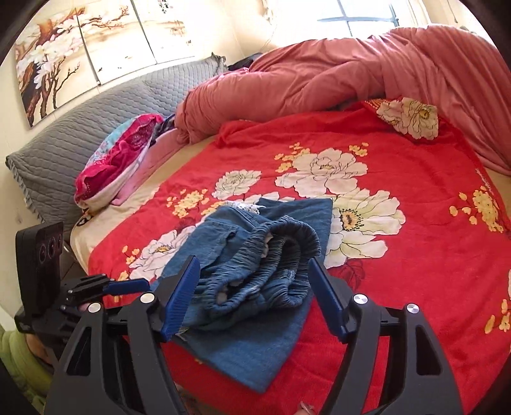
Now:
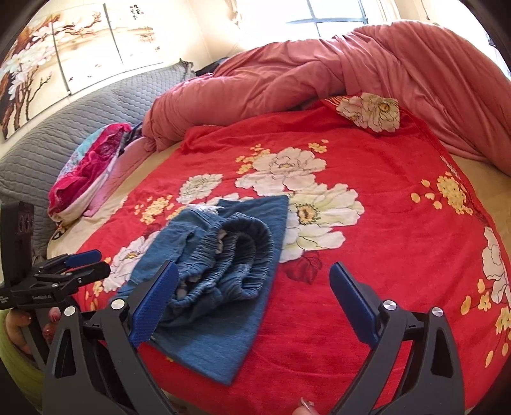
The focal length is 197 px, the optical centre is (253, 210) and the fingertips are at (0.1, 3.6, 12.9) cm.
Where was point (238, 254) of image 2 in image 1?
[282, 258]
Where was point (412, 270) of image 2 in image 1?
[448, 287]
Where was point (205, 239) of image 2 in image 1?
[250, 241]
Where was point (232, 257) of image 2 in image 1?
[278, 262]
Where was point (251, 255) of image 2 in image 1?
[295, 260]
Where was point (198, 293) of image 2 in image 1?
[240, 298]
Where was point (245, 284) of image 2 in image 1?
[290, 291]
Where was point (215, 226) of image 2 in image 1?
[262, 229]
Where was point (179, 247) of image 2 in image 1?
[218, 246]
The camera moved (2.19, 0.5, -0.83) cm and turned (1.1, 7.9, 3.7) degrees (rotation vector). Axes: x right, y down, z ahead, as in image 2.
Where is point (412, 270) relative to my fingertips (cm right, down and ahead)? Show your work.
In image 1: (448, 287)
Lens distortion: too large to triangulate
Depth ≈ 14.2 cm
Right of the camera ≈ 15.9 cm
Down from the camera ≈ 6.1 cm
From the fingertips = (right, down, depth) - fingertips = (15.9, 6.1, 14.2) - (0.1, 3.6, 12.9) = (15.8, 2.5, 1.3) cm
Between the fingers? no
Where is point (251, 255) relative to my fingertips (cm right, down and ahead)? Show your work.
In image 1: (295, 260)
Lens distortion: too large to triangulate
Depth ≈ 19.5 cm
Right of the camera = (x - centre x) × depth / focal length = (251 - 253) × 19.5 / 197 = -0.2 cm
Down from the camera = (y - centre y) × depth / focal length = (255 - 210) × 19.5 / 197 = 4.5 cm
From the fingertips = (right, down, depth) - fingertips = (-0.2, 4.5, 19.5) - (0.1, 3.6, 12.9) = (-0.3, 0.9, 6.6) cm
Between the fingers? no
